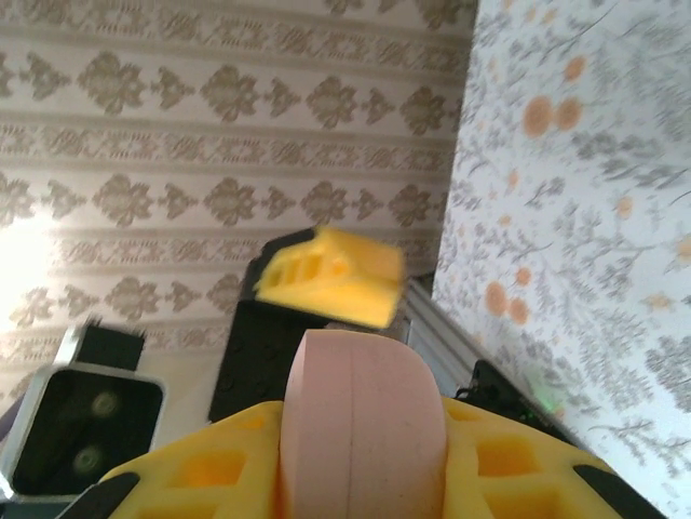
How far from the camera would you say point (209, 199) is (m)? A rough figure will do. Answer in a sentence.
Measured from the camera, point (209, 199) is 0.58 m away.

In terms of distance to the camera, which is greater: point (659, 412) or point (109, 89)? Answer in a sentence.
Out of point (659, 412) and point (109, 89), the one further from the camera is point (109, 89).

From the camera, how far is point (181, 461) (m)? A rough figure will do. Answer in a sentence.
From the viewpoint of this photo, point (181, 461) is 0.07 m away.

how much further is point (461, 313) than point (504, 388) from the cam
Report lengths in m. A rough figure will do. Answer in a sentence.
Taking point (504, 388) as the reference, point (461, 313) is farther away by 0.10 m.

the depth at point (138, 92) (m)? A rough figure will do. Answer in a sentence.
The z-distance from the camera to point (138, 92) is 0.51 m.

